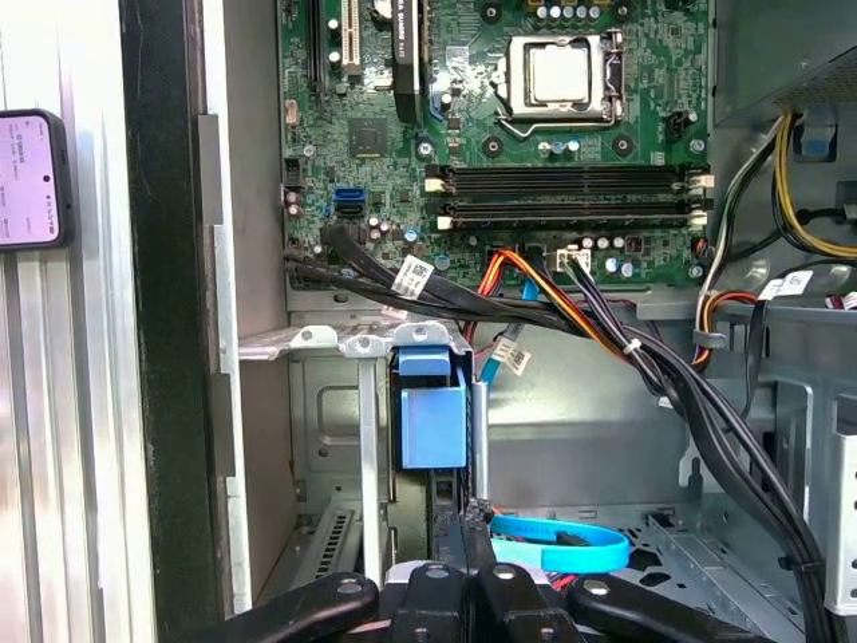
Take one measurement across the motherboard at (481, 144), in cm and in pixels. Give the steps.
True size ≈ 24.5 cm
Edges: (283, 144), (707, 144)
Apparent size = 707 - 283 = 424 px
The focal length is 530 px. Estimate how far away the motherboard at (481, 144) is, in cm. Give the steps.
Distance = focal length * true size / apparent size = 530 * 24.5 / 424 = 30.6 cm
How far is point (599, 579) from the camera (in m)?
0.111
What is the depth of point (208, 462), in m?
0.155
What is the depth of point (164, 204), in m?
0.148
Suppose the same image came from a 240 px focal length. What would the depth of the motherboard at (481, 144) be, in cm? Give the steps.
Distance = focal length * true size / apparent size = 240 * 24.5 / 424 = 13.9 cm
